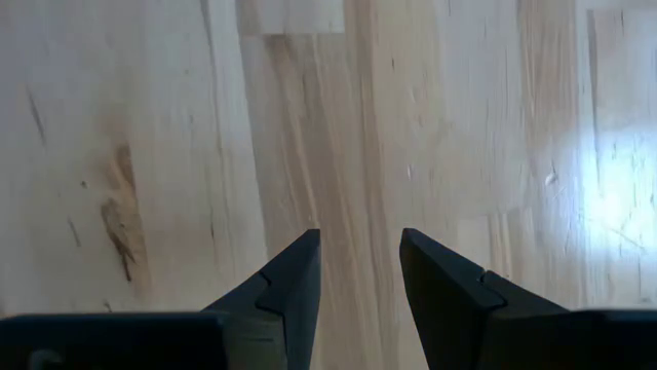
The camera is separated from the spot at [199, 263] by 0.13 m.
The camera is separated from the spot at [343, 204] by 0.14 m.
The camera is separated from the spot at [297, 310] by 0.07 m.
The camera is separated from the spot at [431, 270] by 0.08 m.
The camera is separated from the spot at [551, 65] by 0.17 m.
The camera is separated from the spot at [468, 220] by 0.16 m.
